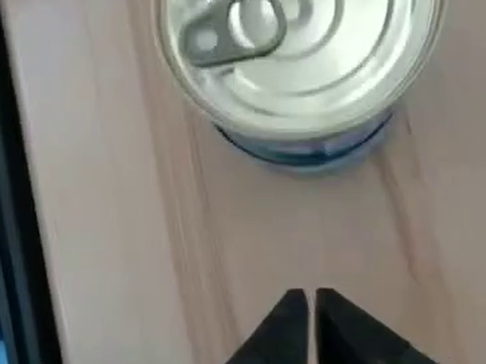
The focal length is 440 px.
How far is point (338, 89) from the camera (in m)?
0.12
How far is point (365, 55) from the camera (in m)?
0.12
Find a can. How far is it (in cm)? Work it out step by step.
Position in the image: (295, 64)
Edges: (177, 82), (412, 82)
Apparent span = 412 - 177 = 235 px
Real span ≈ 6.9 cm
Depth = focal length × real span / apparent span = 440 × 6.9 / 235 = 12.9 cm
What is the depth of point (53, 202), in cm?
22.6
